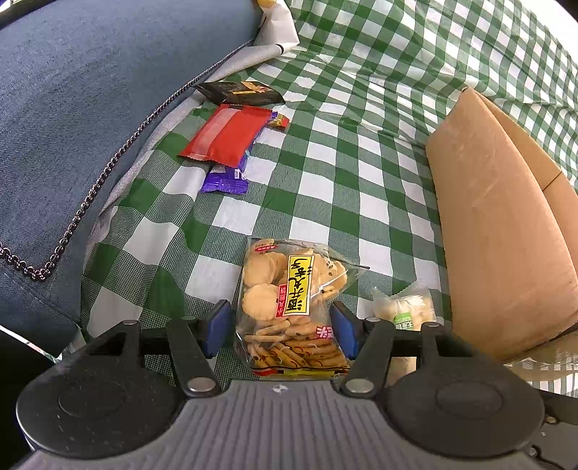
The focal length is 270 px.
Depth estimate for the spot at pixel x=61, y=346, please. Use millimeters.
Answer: 116
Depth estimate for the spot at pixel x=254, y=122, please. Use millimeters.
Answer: 221
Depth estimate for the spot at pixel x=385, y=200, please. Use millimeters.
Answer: 269
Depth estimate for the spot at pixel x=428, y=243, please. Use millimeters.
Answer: 253
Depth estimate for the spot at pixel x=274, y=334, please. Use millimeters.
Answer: 129
